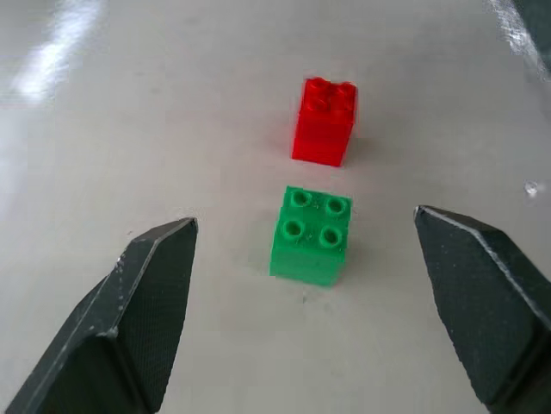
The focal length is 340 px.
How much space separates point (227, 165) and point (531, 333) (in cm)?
15.9

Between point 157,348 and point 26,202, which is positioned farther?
point 26,202

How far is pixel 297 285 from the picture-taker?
158mm

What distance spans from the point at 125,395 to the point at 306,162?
0.154 meters

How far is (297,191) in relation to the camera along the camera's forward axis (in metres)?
0.148

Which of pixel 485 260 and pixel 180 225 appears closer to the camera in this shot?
pixel 485 260

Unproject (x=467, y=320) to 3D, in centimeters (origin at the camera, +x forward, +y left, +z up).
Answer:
(7.6, -4.3, -2.5)

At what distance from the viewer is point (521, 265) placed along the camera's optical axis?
6.5 centimetres

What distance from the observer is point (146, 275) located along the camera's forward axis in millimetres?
67

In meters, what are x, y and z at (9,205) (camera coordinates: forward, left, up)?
(0.171, 0.135, 0.001)

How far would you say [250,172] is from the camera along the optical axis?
19.1cm

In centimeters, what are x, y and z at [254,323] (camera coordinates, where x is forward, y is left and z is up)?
(14.7, 0.9, -5.0)

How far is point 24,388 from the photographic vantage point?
5.3 cm

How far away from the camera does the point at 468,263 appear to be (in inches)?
2.97

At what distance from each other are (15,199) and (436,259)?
7.72 inches

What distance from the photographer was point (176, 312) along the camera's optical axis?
0.266 ft

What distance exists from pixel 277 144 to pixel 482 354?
153 millimetres

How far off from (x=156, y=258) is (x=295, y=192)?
0.281ft

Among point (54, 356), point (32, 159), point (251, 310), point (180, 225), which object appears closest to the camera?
point (54, 356)

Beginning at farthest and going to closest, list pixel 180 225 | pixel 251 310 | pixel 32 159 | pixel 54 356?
pixel 32 159 → pixel 251 310 → pixel 180 225 → pixel 54 356

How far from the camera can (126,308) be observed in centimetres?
6.0

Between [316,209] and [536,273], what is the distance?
90 millimetres

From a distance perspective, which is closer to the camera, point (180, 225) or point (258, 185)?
point (180, 225)
